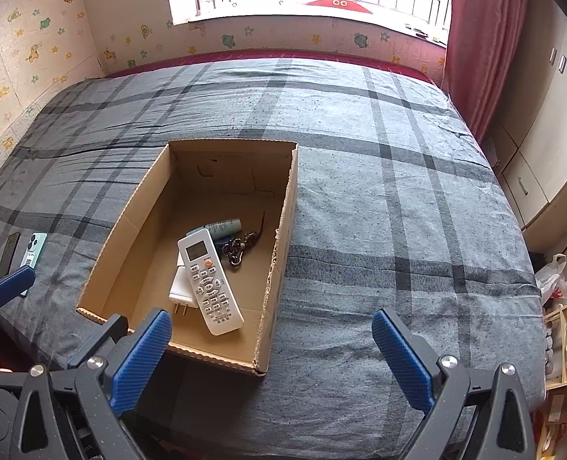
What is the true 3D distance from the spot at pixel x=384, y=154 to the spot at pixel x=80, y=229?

0.680 m.

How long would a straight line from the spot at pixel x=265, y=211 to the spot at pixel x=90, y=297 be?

0.295 m.

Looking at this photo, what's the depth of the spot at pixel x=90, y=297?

0.215 m.

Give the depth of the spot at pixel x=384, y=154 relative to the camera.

0.495 m.

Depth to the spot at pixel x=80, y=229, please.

0.386 m.

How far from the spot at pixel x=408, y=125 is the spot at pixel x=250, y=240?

0.546 m.

